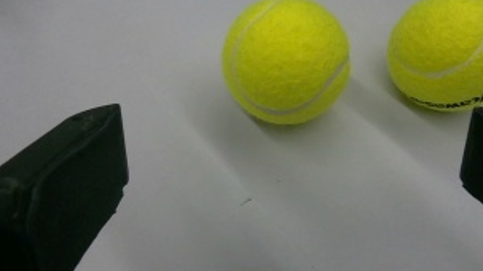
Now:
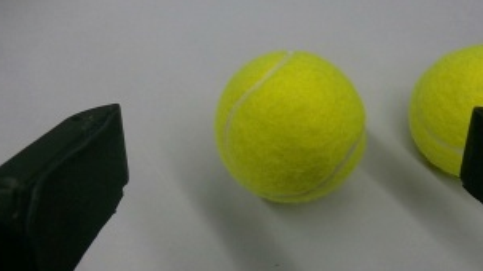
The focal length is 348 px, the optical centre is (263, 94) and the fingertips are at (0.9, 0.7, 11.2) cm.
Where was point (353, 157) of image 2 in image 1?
[340, 75]
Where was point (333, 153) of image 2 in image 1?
[324, 67]
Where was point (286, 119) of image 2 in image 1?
[284, 38]
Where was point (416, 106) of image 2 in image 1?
[392, 45]
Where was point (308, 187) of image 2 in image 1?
[304, 98]
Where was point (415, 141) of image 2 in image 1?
[392, 77]
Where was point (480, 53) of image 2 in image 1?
out of view
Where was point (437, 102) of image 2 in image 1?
[408, 36]
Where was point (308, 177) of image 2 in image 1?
[304, 88]
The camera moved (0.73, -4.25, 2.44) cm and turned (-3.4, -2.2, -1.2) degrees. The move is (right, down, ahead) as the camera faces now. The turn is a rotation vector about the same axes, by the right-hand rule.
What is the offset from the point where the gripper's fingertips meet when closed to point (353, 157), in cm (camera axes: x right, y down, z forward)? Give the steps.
Match in image 1: (340, 75)
Lens distortion: small
With the camera's turn undone = (340, 75) rotated by (3.4, 2.2, 1.2) degrees = (355, 56)
Shift in y = 56 - 157 = -101 px
Pixels from centre = 56 - 94 = -38 px
Depth = (focal length * move down - pixels from centre * move ahead) / shift = (348 * (-4.25) - (-38) * 2.44) / (-101) = (-1479 - (-92.72)) / (-101) = -1386.28 / (-101) = 13.7 cm
Right of the camera = (x - centre x) * depth / focal length = (353 - 263) * 13.7 / 348 = 3.5 cm
Down from the camera = (y - centre y) * depth / focal length = (157 - 94) * 13.7 / 348 = 2.5 cm
From the fingertips = (right, down, depth) - fingertips = (3.5, 2.5, 13.7) - (0.9, 0.7, 11.2) = (2.6, 1.8, 2.5) cm
Would the fingertips close on that exact spot? no
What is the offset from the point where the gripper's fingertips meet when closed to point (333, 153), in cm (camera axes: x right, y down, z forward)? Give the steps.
Match in image 1: (324, 67)
Lens distortion: small
With the camera's turn undone = (324, 67) rotated by (3.4, 2.2, 1.2) degrees = (339, 47)
Shift in y = 47 - 153 = -106 px
Pixels from centre = 47 - 94 = -47 px
Depth = (focal length * move down - pixels from centre * move ahead) / shift = (348 * (-4.25) - (-47) * 2.44) / (-106) = (-1479 - (-114.68)) / (-106) = -1364.32 / (-106) = 12.9 cm
Right of the camera = (x - centre x) * depth / focal length = (333 - 263) * 12.9 / 348 = 2.6 cm
Down from the camera = (y - centre y) * depth / focal length = (153 - 94) * 12.9 / 348 = 2.2 cm
From the fingertips = (right, down, depth) - fingertips = (2.6, 2.2, 12.9) - (0.9, 0.7, 11.2) = (1.7, 1.5, 1.7) cm
Would the fingertips close on that exact spot? no
